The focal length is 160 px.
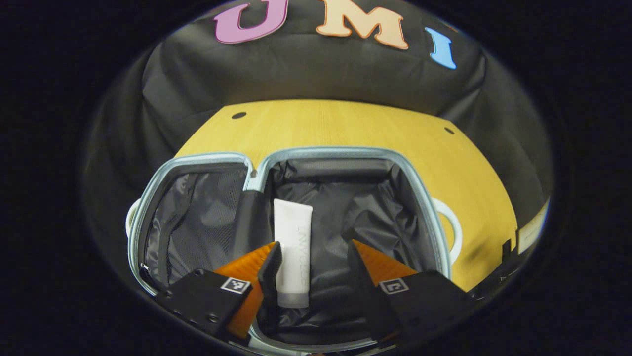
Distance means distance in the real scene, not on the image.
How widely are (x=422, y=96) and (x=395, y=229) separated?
0.68 meters

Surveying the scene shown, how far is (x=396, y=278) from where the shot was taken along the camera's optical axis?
6.7cm

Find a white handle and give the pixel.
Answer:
(451, 229)

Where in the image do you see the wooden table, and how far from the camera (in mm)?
(345, 123), 434 mm

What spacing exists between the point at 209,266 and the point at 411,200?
290mm

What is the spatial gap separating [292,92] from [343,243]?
22.42 inches

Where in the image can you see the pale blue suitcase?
[420,193]

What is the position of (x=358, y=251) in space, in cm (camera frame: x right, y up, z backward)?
(3.4, -6.4, -11.2)

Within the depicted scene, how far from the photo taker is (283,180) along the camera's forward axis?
0.24 meters

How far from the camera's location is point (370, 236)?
19.1 cm

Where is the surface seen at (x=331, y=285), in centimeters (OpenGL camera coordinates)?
(1.8, -14.2, -15.2)

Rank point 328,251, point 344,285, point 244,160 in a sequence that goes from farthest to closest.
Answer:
point 244,160
point 328,251
point 344,285

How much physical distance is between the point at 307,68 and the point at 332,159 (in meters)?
0.44

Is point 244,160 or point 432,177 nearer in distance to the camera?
point 244,160

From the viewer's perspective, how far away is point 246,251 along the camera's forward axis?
0.13 meters

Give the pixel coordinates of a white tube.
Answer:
[294,247]

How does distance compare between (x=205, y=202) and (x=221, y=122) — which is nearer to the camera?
(x=205, y=202)

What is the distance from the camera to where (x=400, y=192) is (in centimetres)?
22.3

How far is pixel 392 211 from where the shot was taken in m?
0.22

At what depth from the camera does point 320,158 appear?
0.24m

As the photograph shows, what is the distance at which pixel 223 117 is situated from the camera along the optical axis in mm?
467
